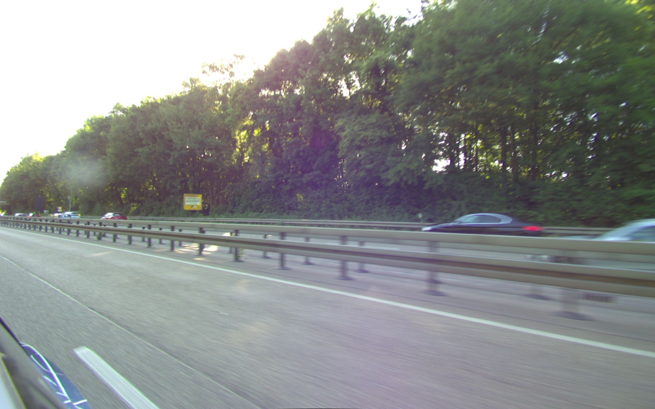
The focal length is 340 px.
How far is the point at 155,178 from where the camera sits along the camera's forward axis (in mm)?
57680

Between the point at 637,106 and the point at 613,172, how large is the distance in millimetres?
3287

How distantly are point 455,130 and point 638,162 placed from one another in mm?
8666

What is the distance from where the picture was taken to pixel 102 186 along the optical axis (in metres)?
56.3

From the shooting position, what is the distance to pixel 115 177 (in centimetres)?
5056

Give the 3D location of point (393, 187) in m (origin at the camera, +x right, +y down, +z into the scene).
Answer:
(5.15, -1.09, 24.53)

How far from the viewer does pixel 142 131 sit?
44396 millimetres

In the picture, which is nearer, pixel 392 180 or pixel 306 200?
pixel 392 180

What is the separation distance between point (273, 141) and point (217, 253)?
2329 cm

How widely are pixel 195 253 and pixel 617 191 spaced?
20.2 m

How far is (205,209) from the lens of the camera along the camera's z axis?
188 ft

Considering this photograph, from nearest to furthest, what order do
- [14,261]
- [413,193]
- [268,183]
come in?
[14,261]
[413,193]
[268,183]

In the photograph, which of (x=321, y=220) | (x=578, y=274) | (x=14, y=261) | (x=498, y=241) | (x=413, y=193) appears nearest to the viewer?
(x=578, y=274)

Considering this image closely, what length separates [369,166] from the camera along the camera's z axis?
24053 mm

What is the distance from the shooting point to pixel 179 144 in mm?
37860

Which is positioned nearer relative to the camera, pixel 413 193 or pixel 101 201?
pixel 413 193

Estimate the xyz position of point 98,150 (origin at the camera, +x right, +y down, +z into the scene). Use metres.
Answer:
(-38.11, -8.75, 57.77)

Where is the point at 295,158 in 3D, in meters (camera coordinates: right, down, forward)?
(-2.46, -3.88, 30.71)

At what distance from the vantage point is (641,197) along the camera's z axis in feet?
53.2

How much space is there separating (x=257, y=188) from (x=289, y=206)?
6898 mm

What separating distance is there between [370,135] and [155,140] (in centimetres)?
3375

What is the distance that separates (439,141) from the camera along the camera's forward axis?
816 inches
